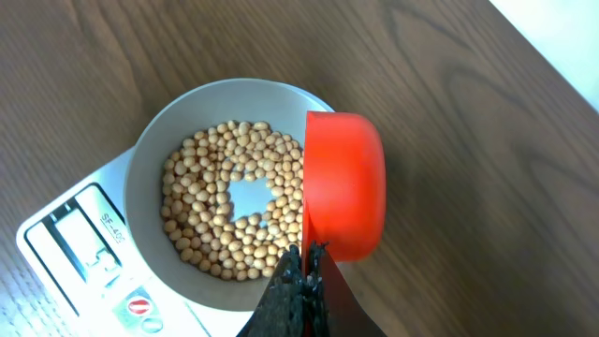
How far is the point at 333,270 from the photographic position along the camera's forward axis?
78 millimetres

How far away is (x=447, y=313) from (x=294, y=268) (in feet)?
0.712

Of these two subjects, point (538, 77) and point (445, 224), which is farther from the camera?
point (538, 77)

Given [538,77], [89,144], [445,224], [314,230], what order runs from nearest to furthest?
[314,230] < [89,144] < [445,224] < [538,77]

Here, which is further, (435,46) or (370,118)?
(435,46)

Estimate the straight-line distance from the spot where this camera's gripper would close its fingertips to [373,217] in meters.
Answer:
0.033

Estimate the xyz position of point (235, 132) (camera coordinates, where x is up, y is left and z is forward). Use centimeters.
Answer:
(2.2, 3.9, 19.2)

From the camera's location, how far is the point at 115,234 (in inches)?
7.71

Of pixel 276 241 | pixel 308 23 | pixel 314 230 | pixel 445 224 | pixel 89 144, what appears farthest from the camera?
pixel 308 23

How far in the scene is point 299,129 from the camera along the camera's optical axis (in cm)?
19.5

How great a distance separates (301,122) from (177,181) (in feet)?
0.268

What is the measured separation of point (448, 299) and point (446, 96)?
179 mm

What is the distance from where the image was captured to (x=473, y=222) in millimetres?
260

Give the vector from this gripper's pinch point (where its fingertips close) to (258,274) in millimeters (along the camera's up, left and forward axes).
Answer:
(-29, 22, 83)

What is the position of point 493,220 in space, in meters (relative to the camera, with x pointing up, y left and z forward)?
(-0.047, -0.172, 0.263)

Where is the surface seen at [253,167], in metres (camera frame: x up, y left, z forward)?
(0.000, 0.027, 0.193)

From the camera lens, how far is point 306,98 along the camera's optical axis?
0.170 meters

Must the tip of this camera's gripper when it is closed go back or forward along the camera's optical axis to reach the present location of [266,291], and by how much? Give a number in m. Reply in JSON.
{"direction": "back", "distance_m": 0.024}

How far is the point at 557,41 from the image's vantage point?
0.300 metres

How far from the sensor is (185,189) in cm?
17.5

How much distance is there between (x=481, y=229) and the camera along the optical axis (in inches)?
10.21

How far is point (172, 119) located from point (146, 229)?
5.9 cm

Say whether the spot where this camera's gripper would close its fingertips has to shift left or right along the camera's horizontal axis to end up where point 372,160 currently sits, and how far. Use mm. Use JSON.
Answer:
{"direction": "right", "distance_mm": 27}

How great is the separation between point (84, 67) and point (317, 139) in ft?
0.751

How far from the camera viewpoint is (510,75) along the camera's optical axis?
0.995 ft

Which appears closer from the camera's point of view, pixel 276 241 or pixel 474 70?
pixel 276 241

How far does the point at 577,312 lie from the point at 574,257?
1.75 inches
